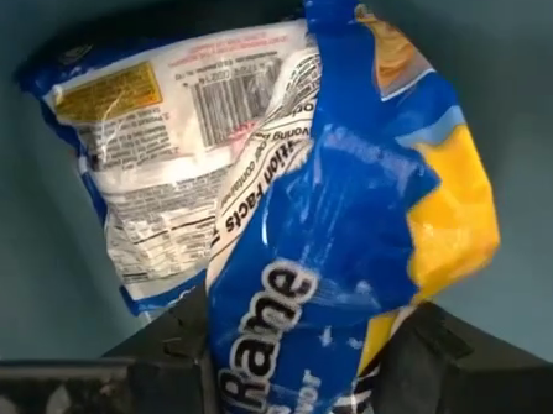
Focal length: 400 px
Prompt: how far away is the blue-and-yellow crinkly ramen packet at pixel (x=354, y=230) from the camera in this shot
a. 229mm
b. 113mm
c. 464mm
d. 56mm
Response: d

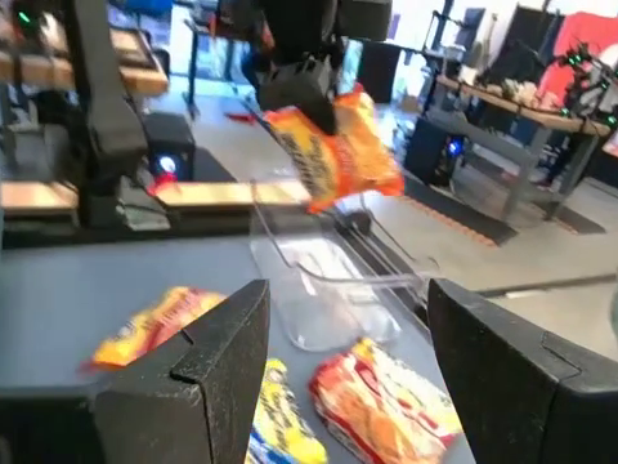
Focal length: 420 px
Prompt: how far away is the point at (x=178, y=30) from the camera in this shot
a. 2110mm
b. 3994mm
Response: b

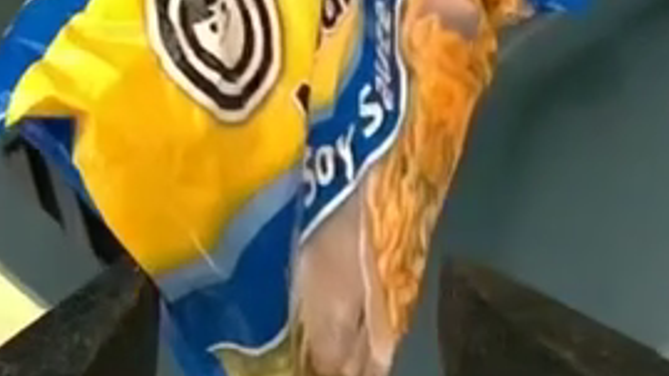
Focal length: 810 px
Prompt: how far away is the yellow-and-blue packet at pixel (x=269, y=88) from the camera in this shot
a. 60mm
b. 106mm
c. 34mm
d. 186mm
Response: b

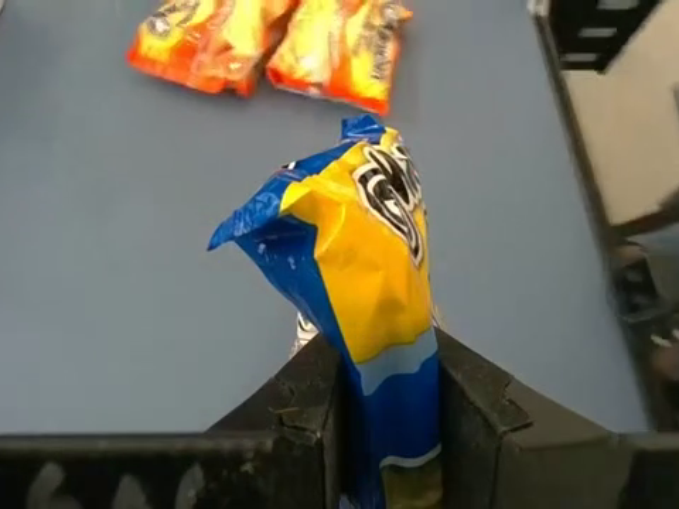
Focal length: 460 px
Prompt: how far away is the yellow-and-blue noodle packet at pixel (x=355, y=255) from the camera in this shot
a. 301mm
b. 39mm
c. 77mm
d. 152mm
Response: c

